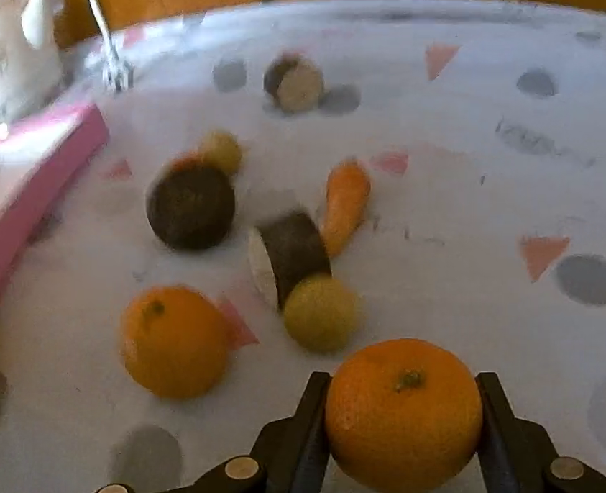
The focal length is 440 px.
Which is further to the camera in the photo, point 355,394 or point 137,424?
point 137,424

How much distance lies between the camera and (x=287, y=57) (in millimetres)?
283

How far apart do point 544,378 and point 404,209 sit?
0.10m

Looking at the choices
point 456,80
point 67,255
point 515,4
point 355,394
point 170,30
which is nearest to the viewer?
point 355,394

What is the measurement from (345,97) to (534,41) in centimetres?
18.6

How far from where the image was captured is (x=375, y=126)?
10.17 inches

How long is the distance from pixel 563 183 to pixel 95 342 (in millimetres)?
234

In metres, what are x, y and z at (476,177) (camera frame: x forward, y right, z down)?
(0.208, 0.086, -0.036)

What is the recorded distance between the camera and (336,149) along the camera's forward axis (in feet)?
0.81

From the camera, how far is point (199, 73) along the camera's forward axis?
0.36m

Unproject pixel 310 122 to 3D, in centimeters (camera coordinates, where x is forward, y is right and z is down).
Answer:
(27.7, 0.3, -7.9)

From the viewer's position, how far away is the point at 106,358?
170 mm

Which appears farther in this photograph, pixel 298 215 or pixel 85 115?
pixel 85 115

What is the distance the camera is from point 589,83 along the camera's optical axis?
0.803 ft

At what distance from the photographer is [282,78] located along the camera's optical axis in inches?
10.74

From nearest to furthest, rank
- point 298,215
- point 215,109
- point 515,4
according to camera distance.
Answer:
1. point 298,215
2. point 215,109
3. point 515,4

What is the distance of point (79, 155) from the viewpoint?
0.29 metres

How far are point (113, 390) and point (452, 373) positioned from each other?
0.428ft

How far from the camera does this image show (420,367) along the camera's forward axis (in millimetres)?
95

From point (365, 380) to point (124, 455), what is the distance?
0.10m

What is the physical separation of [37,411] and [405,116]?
0.26 metres

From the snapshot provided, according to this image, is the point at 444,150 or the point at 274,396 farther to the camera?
the point at 444,150

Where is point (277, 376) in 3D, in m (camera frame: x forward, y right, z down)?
(0.150, -0.010, 0.045)
